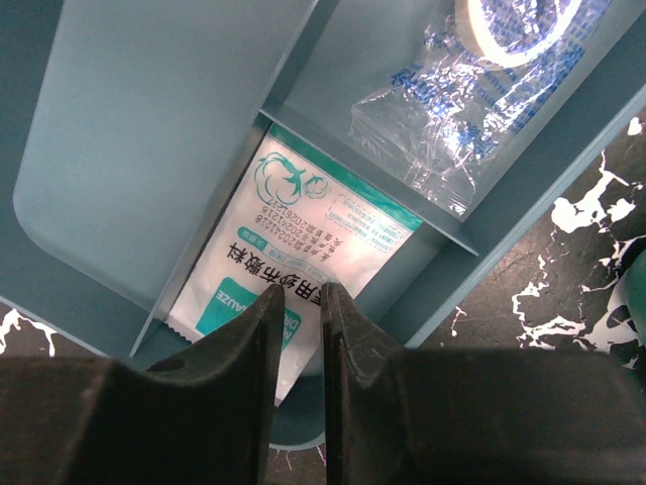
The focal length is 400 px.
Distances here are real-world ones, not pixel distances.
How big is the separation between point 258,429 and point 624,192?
13.2cm

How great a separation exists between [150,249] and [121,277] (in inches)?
0.78

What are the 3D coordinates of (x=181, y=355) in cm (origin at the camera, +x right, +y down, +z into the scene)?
(-2.9, 2.2, 8.0)

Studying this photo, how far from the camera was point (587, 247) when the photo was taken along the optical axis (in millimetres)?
135

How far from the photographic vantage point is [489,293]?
14.6 cm

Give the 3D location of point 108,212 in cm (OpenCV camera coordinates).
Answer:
(-8.3, -1.3, 15.1)

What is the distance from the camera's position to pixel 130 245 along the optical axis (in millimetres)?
155

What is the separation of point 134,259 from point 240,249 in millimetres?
45

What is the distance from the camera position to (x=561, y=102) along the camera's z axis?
4.62 inches

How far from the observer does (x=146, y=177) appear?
0.472ft

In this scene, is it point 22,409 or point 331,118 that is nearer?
point 22,409

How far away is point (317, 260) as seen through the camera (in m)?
0.146

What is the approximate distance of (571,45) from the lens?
0.349 feet

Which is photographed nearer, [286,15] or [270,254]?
[286,15]

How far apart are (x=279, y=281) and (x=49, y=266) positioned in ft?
0.301

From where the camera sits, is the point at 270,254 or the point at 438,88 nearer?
the point at 438,88

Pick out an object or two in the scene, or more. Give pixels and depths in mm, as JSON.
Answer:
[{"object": "bagged tape roll", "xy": [474, 71], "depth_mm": 118}]

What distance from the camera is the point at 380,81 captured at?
0.122 m
